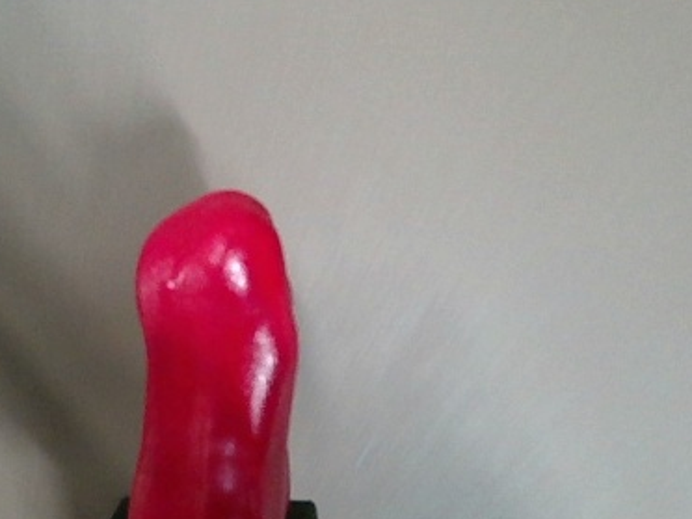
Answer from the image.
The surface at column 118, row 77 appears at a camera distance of 0.151 m.
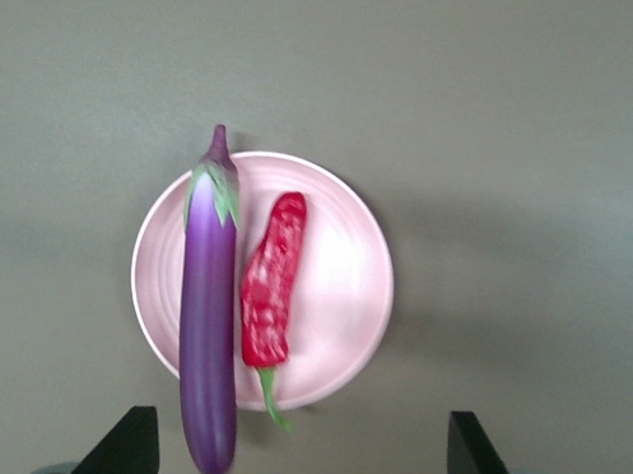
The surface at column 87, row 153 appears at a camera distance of 0.398 m.
